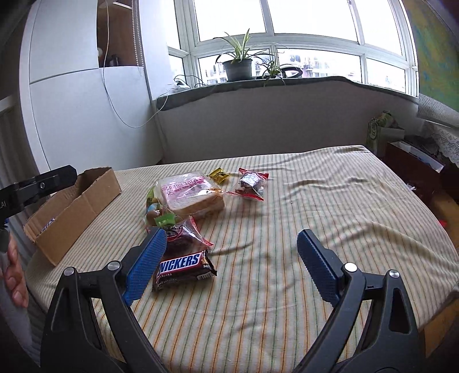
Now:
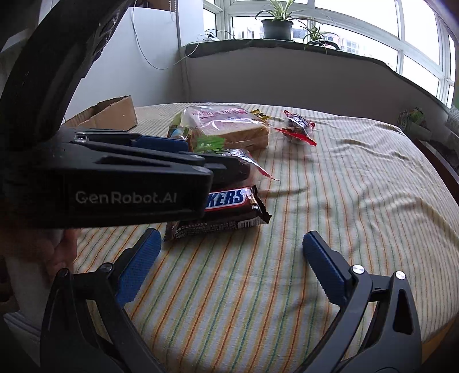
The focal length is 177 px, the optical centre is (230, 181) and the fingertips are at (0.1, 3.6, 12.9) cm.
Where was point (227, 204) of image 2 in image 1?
[187, 265]
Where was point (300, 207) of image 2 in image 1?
[244, 260]
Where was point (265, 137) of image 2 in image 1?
[220, 202]
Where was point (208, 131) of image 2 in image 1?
[174, 205]
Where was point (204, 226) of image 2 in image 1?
[175, 281]
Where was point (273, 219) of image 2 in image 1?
[224, 271]
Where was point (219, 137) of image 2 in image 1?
[179, 213]
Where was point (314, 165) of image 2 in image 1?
[263, 218]
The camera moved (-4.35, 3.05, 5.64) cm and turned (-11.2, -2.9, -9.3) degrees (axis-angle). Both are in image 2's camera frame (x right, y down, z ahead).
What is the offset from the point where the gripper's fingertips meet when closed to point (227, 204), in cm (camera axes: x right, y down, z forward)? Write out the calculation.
Match in image 1: (187, 265)
Lens distortion: too large to triangulate
Estimated depth ≈ 12.0 cm
Right of the camera = (x − centre x) × depth ÷ focal length = (227 − 230) × 12.0 ÷ 177 = -0.2 cm
Down from the camera = (y − centre y) × depth ÷ focal length = (204 − 181) × 12.0 ÷ 177 = 1.6 cm
From the fingertips = (right, down, depth) − fingertips = (-0.2, 1.6, 12.0) − (0.1, 3.6, 12.9) = (-0.3, -2.0, -0.9) cm
Would closing now pinch that exact spot? no
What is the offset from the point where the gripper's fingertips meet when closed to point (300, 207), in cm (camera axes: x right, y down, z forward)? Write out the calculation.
Match in image 1: (244, 260)
Lens distortion: small
With the camera's turn undone = (244, 260) rotated by (11.2, 2.9, 9.3) degrees = (242, 224)
Parallax in x = 242 − 300 = -58 px
Pixels from centre = 242 − 230 = 12 px
Depth = (focal length × move right − pixels from centre × move ahead) ÷ parallax = (177 × (-4.35) − 12 × 5.64) ÷ (-58) = (-769.95 − 67.68) ÷ (-58) = -837.63 ÷ (-58) = 14.4 cm
Right of the camera ≈ 6.1 cm
Down from the camera ≈ 2.3 cm
From the fingertips = (right, down, depth) − fingertips = (6.1, 2.3, 14.4) − (0.1, 3.6, 12.9) = (6.0, -1.3, 1.5) cm
Would closing now pinch that exact spot? no
